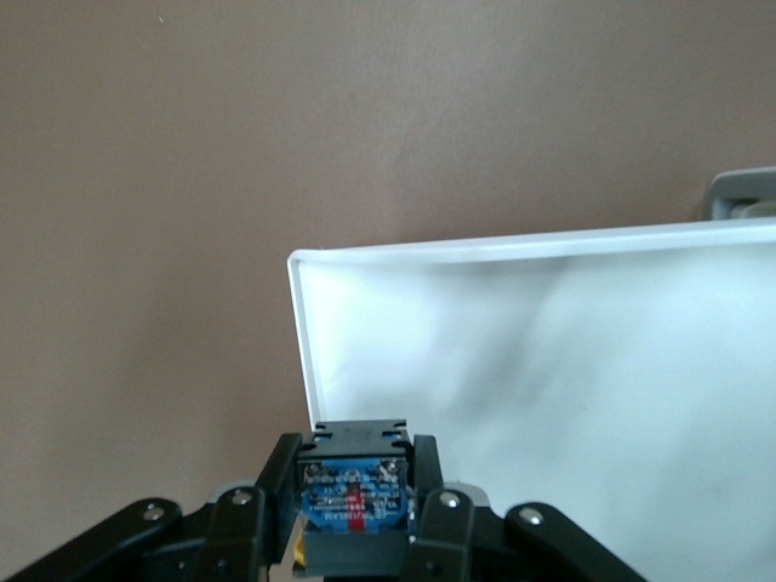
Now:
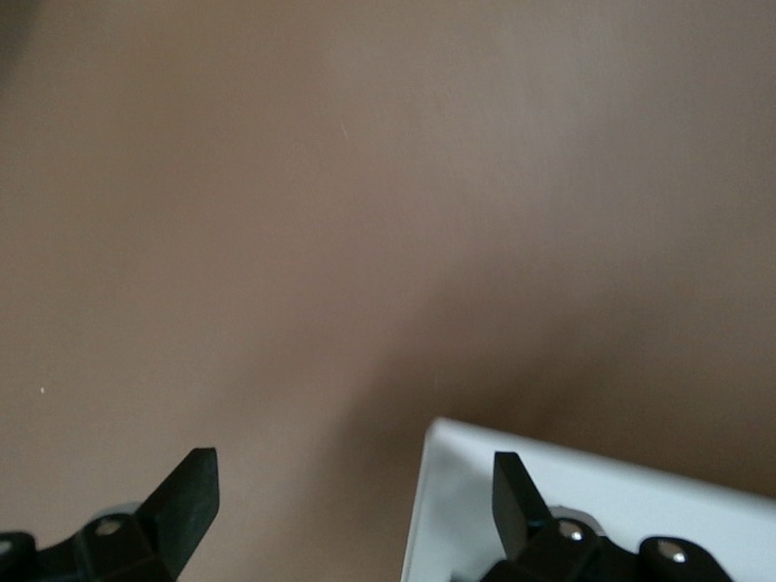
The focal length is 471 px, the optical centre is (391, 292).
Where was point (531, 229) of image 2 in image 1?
[363, 70]
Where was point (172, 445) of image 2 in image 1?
[99, 393]
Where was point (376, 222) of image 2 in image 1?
[220, 107]
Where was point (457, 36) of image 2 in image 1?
out of view
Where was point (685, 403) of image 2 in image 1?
[544, 194]
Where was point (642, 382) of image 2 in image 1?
[501, 186]
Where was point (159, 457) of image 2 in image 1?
[90, 409]
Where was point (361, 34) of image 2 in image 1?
out of view
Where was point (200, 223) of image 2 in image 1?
[54, 161]
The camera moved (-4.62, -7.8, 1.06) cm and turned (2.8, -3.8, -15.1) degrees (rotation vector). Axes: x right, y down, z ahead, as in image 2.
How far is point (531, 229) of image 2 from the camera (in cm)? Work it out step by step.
In image 1: (363, 70)
Lens distortion: small
Corrected for the turn = (363, 70) rotated by (-2.8, 3.8, 15.1) degrees = (449, 101)
Shift in y = 101 - 229 = -128 px
Pixels from centre = 101 - 292 = -191 px
Depth = (focal length * move down - pixels from centre * move ahead) / shift = (471 * (-7.8) - (-191) * 1.06) / (-128) = (-3673.8 - (-202.46)) / (-128) = -3471.34 / (-128) = 27.1 cm
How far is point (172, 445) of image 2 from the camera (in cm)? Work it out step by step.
In image 1: (99, 393)
Lens distortion: small
Corrected for the turn = (99, 393) rotated by (-2.8, 3.8, 15.1) degrees = (120, 339)
Shift in y = 339 - 445 = -106 px
Pixels from centre = 339 - 292 = 47 px
Depth = (focal length * move down - pixels from centre * move ahead) / shift = (471 * (-7.8) - 47 * 1.06) / (-106) = (-3673.8 - 49.82) / (-106) = -3723.62 / (-106) = 35.1 cm
